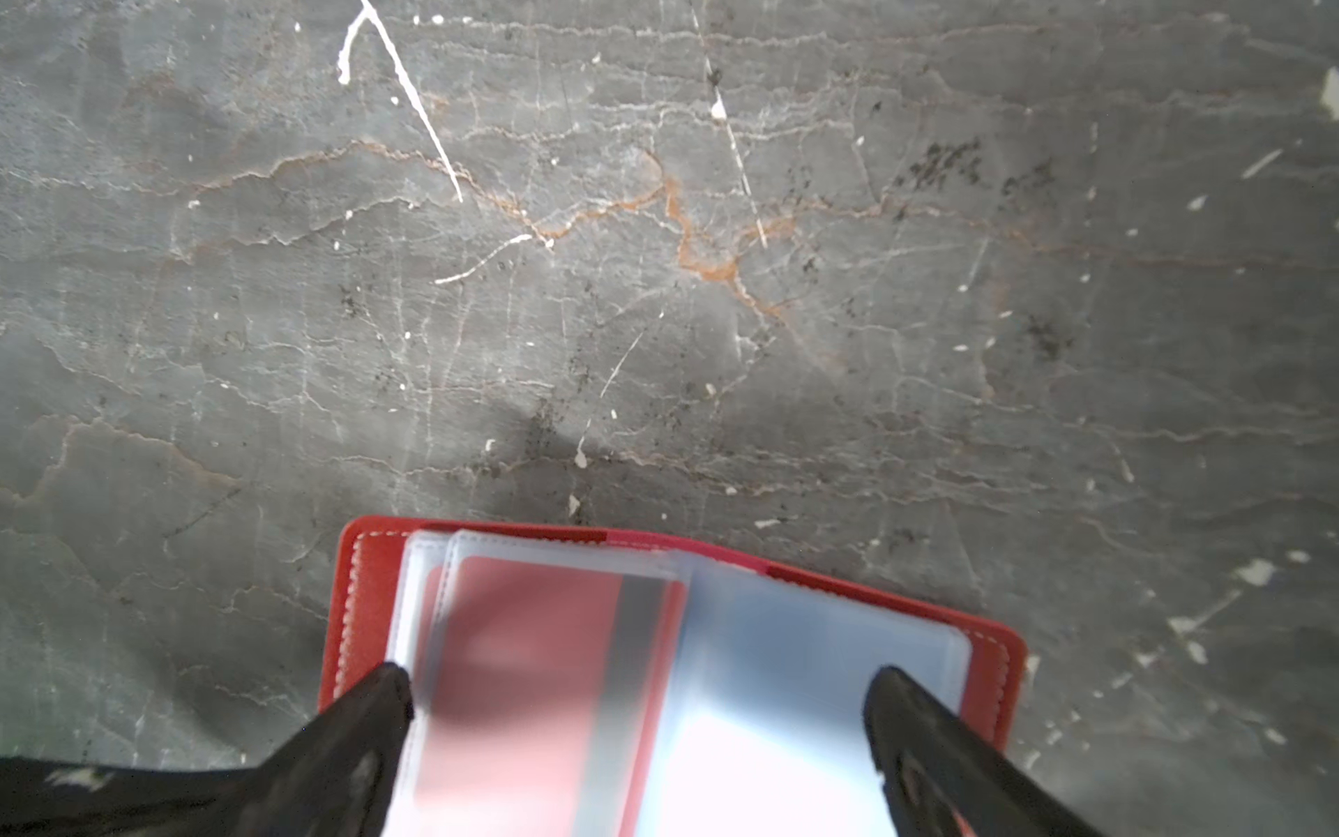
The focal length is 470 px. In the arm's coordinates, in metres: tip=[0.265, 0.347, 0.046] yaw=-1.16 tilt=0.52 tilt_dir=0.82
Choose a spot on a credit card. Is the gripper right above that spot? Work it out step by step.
Credit card: at (535, 653)
Spot straight below the gripper: (651, 648)
Offset right in the picture ≈ -0.025 m
Offset up in the picture ≈ 0.001 m
Picture right, in the arm's axes = (cos(yaw), sin(yaw)) = (cos(-1.16), sin(-1.16)) = (0.399, -0.917)
Picture up, in the arm's axes = (-sin(yaw), cos(yaw)) = (0.917, 0.399)
Move = offset right * picture right + offset up * picture up = -0.025 * (0.399, -0.917) + 0.001 * (0.917, 0.399) = (-0.009, 0.023) m
Goal = tip + move = (0.265, 0.347) + (-0.009, 0.023) = (0.256, 0.370) m
Length of the move = sqrt((-0.009)^2 + 0.023^2) = 0.025 m
Lined up (within 0.02 m)? 0.025 >= 0.02, so no
